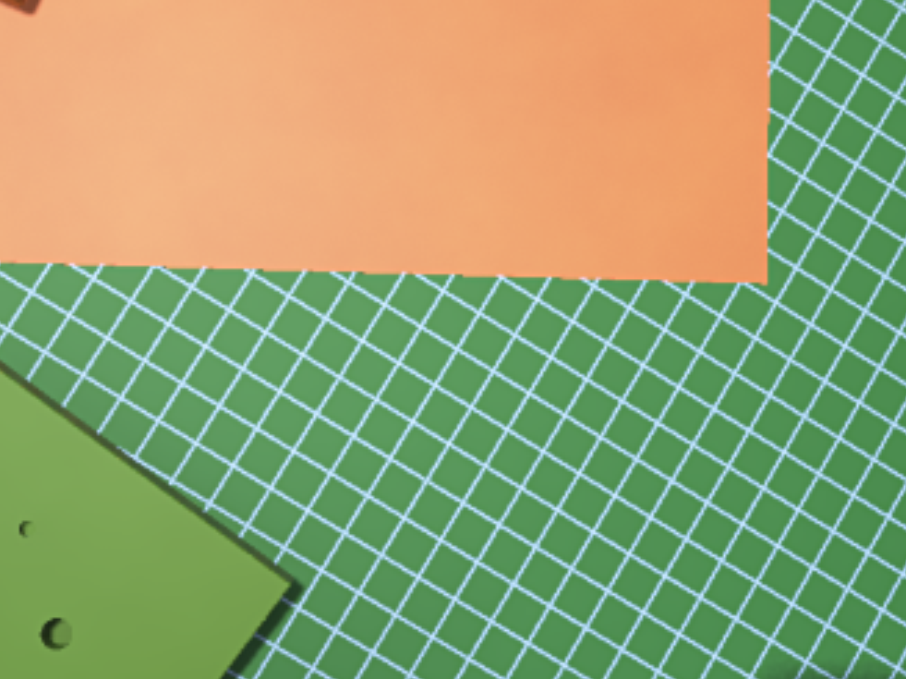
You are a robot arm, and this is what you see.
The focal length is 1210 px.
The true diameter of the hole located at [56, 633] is 1.1 centimeters.
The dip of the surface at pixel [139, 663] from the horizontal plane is 0 degrees.
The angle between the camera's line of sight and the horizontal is 86 degrees.
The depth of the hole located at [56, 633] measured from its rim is 0.8 centimeters.
